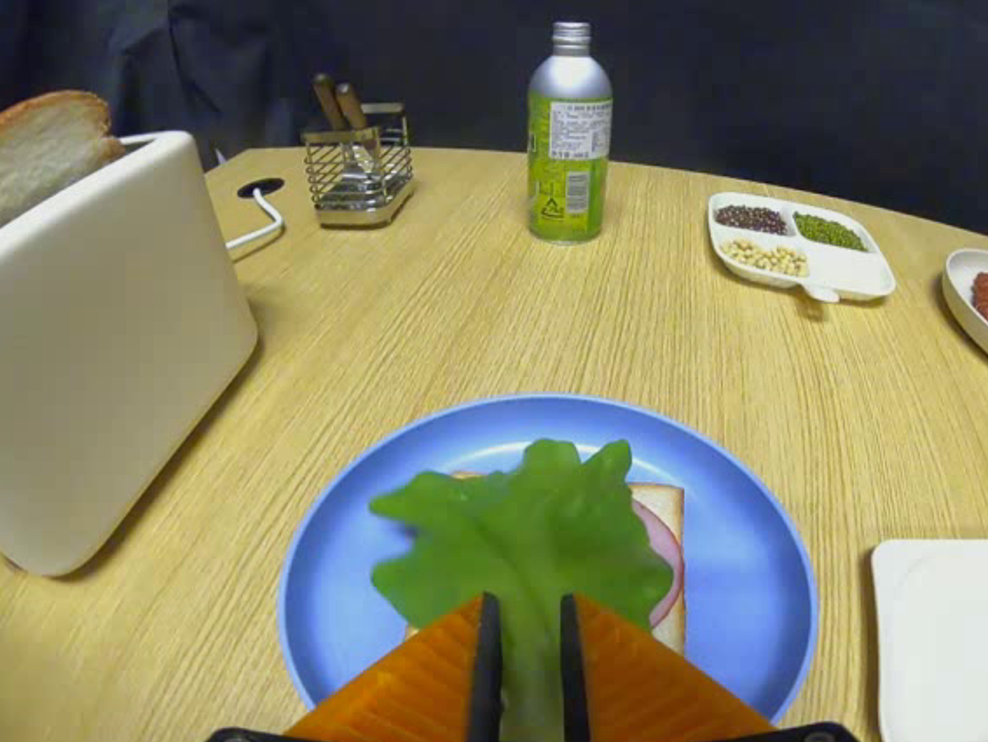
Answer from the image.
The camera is twenty-three centimetres above the table.
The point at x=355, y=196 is four centimetres above the table.
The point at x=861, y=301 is zero centimetres above the table.
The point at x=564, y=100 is fourteen centimetres above the table.
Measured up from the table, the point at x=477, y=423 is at three centimetres.
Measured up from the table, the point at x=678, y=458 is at two centimetres.
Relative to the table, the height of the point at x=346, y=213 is two centimetres.
